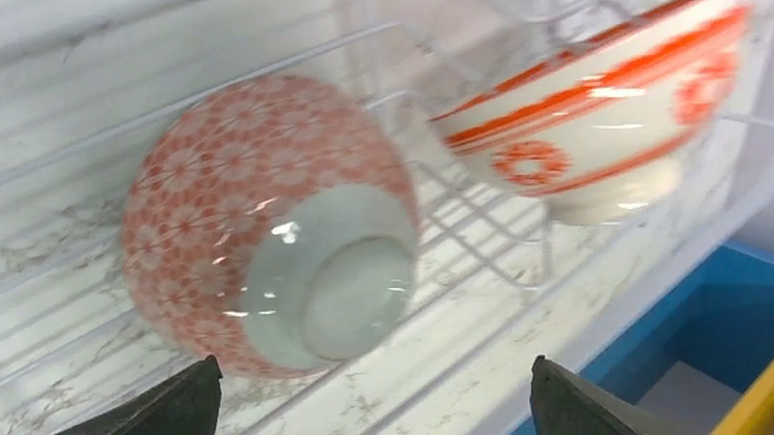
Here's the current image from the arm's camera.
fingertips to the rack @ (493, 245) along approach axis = 176 mm
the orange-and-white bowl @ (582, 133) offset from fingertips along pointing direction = 63 mm
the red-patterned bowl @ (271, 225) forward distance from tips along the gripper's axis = 40 mm
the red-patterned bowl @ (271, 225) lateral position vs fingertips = Left 30 mm
